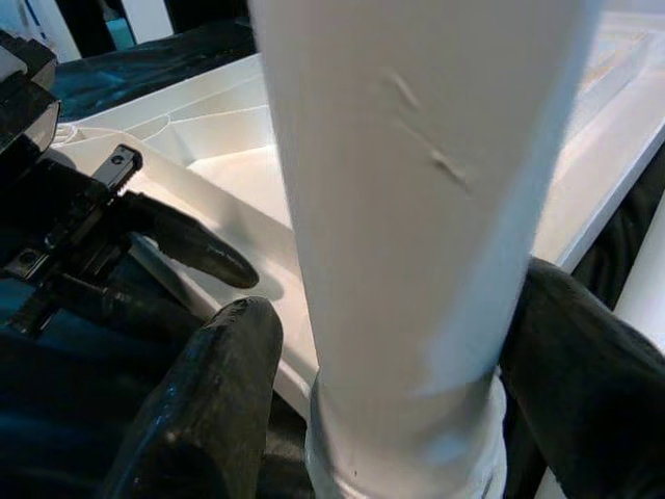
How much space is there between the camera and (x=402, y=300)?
6.1 cm

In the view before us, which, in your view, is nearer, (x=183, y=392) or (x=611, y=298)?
(x=183, y=392)

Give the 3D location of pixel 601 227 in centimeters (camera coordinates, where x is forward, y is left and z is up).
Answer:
(22.7, -14.7, 0.9)

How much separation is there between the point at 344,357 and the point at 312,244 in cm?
2.2

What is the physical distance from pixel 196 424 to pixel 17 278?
0.447 feet

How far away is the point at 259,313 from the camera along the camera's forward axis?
8.5 centimetres

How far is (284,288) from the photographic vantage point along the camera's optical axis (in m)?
0.212

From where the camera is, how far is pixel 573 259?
207 mm

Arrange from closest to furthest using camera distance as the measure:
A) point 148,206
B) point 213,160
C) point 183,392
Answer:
point 183,392 < point 148,206 < point 213,160

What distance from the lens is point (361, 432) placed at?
0.080 metres

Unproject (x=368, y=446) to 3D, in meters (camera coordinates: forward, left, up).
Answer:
(0.080, -0.007, -0.039)

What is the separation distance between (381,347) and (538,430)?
3.0 centimetres

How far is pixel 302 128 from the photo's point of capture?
54 millimetres

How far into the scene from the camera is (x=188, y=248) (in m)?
0.190

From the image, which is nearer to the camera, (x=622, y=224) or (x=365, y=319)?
(x=365, y=319)

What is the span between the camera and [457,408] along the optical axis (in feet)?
0.248

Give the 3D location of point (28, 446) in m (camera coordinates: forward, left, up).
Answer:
(0.154, 0.110, -0.074)

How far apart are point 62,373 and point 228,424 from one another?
151mm

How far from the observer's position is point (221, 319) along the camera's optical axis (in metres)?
0.080

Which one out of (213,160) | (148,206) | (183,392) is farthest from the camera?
(213,160)

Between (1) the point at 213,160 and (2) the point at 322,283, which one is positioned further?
(1) the point at 213,160

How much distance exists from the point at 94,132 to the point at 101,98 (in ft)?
0.689

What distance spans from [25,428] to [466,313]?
0.176 m
